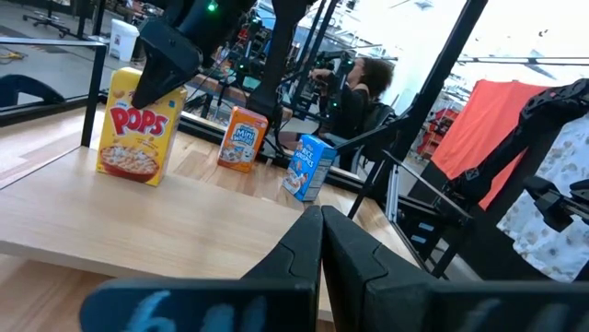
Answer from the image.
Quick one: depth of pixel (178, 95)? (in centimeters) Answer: 34.0
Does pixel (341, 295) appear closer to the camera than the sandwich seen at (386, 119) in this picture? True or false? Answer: No sandwich visible
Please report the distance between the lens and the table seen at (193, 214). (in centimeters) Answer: 35.4
